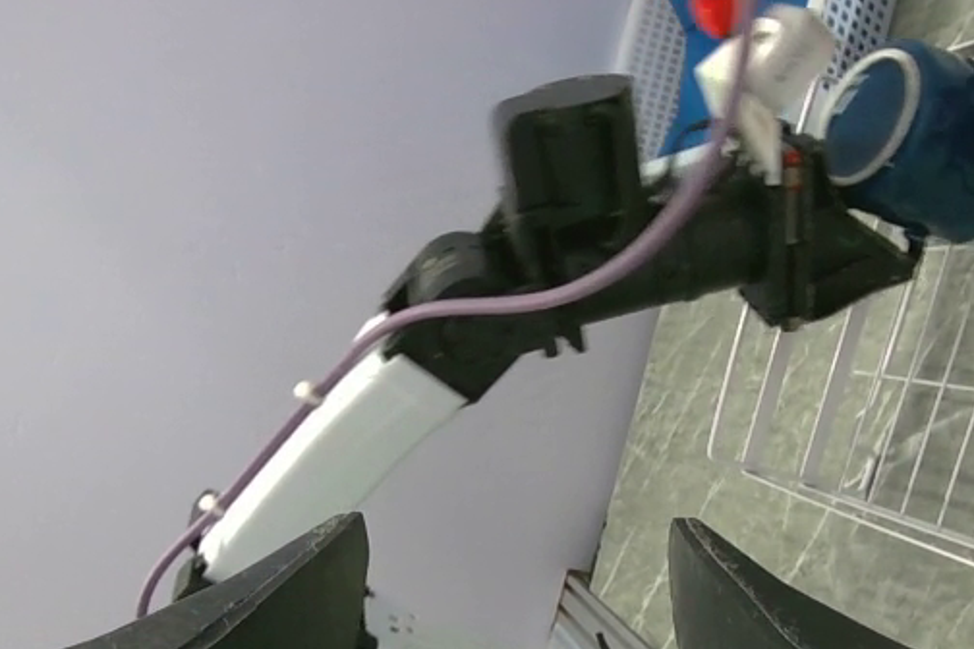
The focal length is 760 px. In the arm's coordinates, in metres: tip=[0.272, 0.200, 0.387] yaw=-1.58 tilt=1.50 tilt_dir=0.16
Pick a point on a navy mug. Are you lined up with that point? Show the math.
Navy mug: pixel (909, 122)
Where the gripper would land if lowered straight down: right of the picture
Gap right in the picture ≈ -0.021 m
Gap up in the picture ≈ 0.258 m
Picture right, in the arm's axes = (cos(yaw), sin(yaw)) = (cos(-1.58), sin(-1.58)) = (-0.009, -1.000)
Picture up, in the arm's axes = (-sin(yaw), cos(yaw)) = (1.000, -0.009)
Move = gap right × picture right + gap up × picture up = -0.021 × (-0.009, -1.000) + 0.258 × (1.000, -0.009) = (0.258, 0.019) m
New position = tip + move = (0.272, 0.200) + (0.258, 0.019) = (0.530, 0.219) m
Distance to move = √(0.258² + 0.019²) = 0.259 m
Lined up (within 0.02 m)? 0.259 ≥ 0.02, so no
